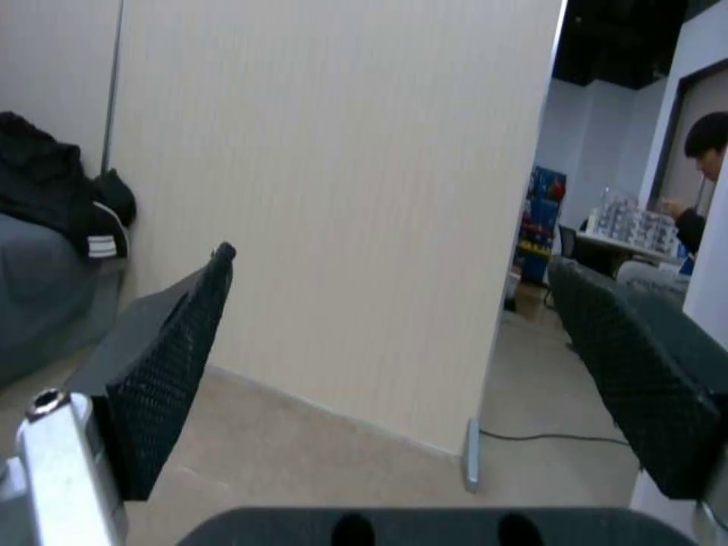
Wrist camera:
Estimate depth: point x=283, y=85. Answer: 112.4 centimetres
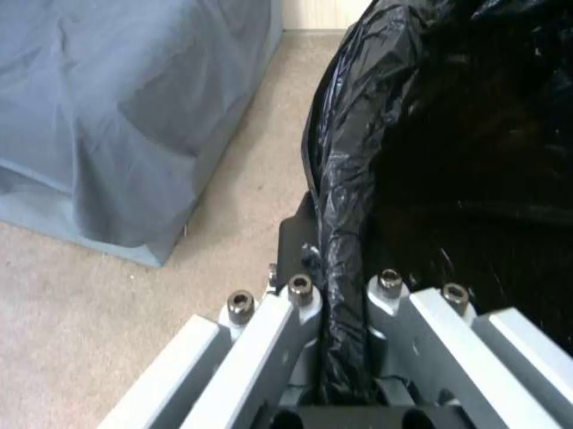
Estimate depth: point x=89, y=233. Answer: 41.2 centimetres
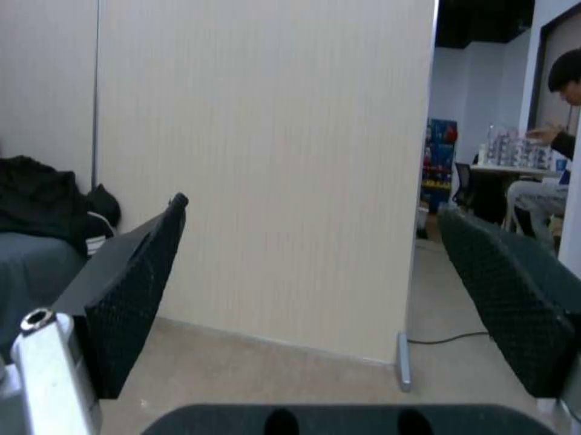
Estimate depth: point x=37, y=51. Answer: 121.5 centimetres
